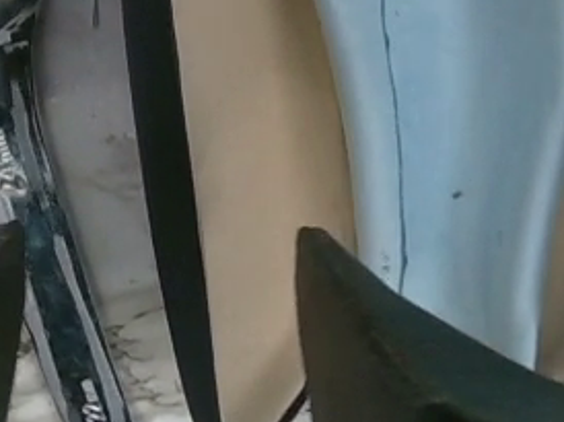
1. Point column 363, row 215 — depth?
19.4cm
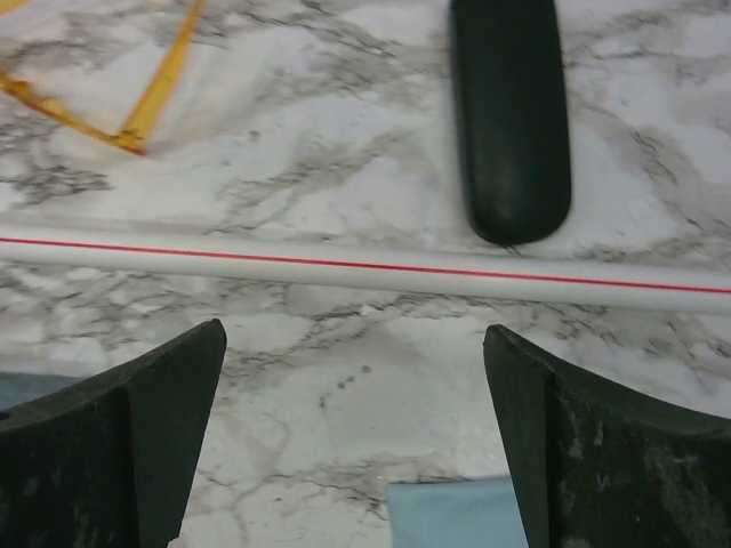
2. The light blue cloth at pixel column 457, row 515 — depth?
27.5cm
